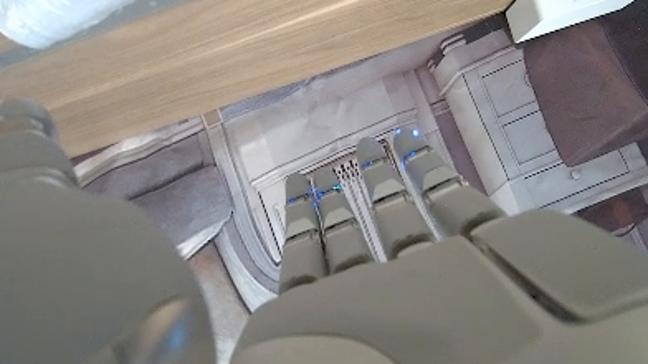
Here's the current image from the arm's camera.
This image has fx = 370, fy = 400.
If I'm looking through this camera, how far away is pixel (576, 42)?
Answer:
~0.530m
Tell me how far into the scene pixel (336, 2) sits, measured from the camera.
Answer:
~0.344m
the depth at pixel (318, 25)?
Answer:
~0.377m
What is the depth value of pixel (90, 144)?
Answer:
~0.507m
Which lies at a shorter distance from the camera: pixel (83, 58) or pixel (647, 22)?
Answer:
Pixel (83, 58)
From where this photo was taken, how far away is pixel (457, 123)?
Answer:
~0.530m
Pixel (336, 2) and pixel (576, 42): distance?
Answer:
~0.385m
